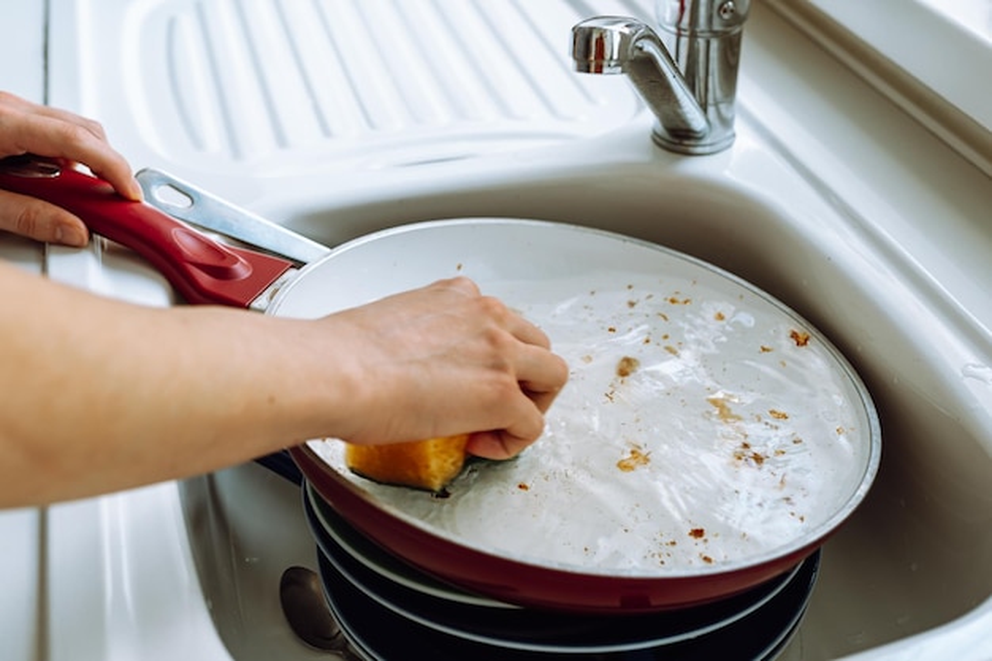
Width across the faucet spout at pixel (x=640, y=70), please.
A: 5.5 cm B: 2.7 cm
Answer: B
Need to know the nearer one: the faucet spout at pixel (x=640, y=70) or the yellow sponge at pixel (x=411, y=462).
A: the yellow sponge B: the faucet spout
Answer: A
